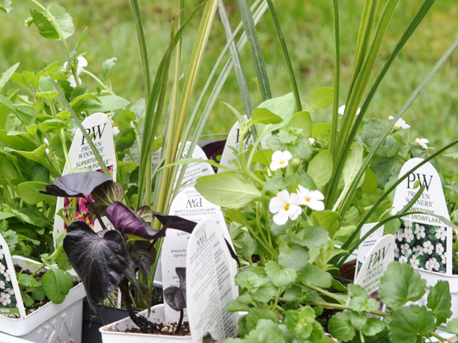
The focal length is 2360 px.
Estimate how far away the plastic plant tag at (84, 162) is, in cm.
203.0
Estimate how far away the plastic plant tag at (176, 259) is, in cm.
201.0
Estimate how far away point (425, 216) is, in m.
2.03
